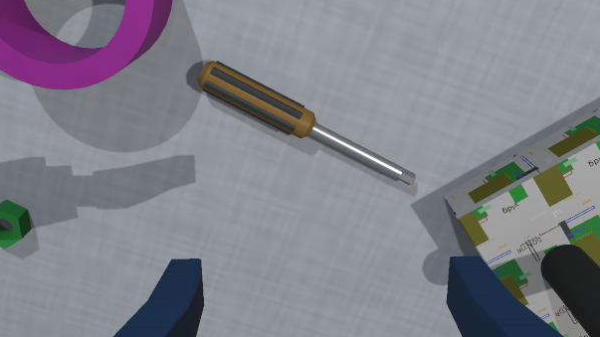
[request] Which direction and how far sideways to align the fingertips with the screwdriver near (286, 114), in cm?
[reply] left 1.3 centimetres
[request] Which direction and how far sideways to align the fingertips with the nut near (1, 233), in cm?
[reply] left 20.2 centimetres
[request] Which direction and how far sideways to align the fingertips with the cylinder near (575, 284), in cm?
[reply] right 14.4 centimetres
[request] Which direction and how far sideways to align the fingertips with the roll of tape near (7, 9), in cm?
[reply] left 16.7 centimetres
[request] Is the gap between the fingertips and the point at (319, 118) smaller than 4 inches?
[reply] no
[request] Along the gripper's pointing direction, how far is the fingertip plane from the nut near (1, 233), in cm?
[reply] approx. 17.4 centimetres
